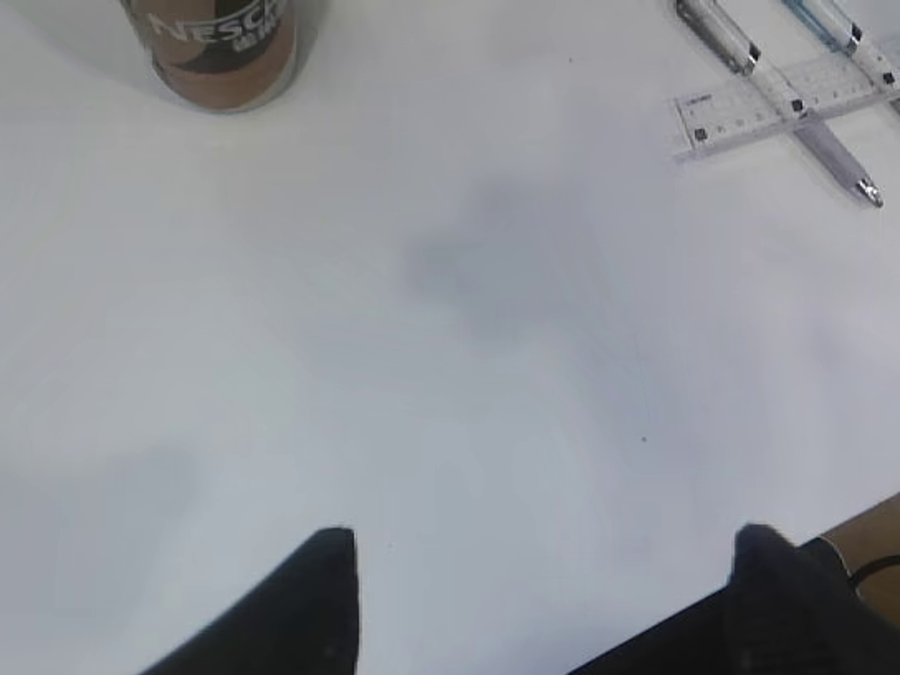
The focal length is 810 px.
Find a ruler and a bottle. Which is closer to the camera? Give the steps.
Ruler: pixel (730, 116), depth ~ 37.1 cm
Bottle: pixel (225, 53), depth ~ 28.9 cm
Depths: 28.9 < 37.1
Answer: bottle
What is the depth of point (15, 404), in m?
0.302
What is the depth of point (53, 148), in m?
0.319
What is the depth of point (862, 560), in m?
1.169
